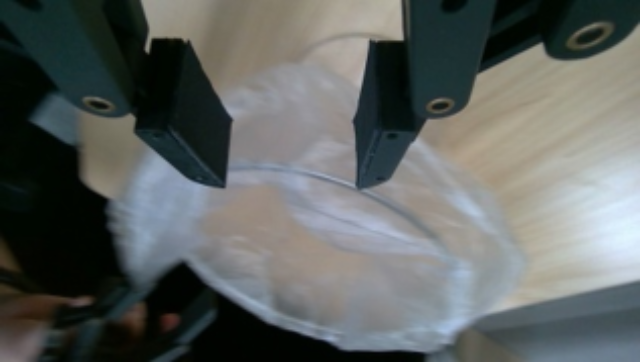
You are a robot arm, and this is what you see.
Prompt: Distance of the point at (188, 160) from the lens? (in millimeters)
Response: 85 mm

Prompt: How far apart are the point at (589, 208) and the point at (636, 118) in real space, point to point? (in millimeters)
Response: 96 mm

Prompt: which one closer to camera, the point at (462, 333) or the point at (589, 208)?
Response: the point at (589, 208)

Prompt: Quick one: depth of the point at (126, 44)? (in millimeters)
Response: 68 mm

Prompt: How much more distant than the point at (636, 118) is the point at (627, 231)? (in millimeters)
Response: 70 mm

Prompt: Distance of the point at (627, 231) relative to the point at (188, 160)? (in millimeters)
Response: 381 mm

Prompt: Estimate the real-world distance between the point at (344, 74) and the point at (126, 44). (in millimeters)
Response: 213 mm

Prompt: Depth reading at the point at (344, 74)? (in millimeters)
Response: 264 mm

